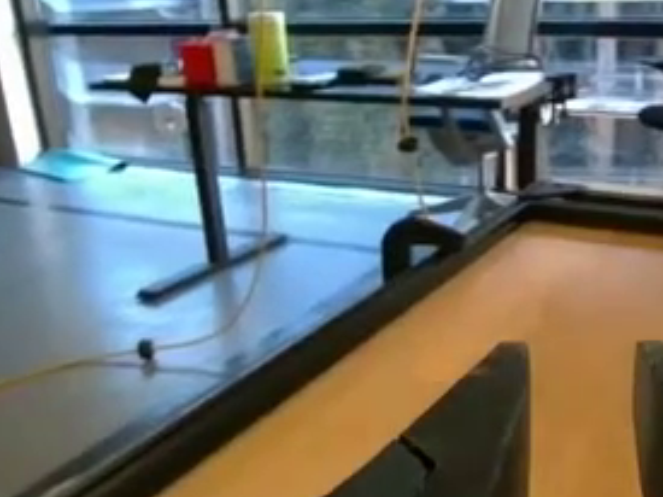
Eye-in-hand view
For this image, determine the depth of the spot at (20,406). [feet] 7.5
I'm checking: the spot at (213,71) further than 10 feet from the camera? No.
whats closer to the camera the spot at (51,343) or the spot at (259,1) spot at (51,343)
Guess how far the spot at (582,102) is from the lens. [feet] 9.8
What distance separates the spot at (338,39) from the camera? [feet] 11.4
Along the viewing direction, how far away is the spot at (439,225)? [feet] 2.3
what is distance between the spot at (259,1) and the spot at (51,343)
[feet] 6.0
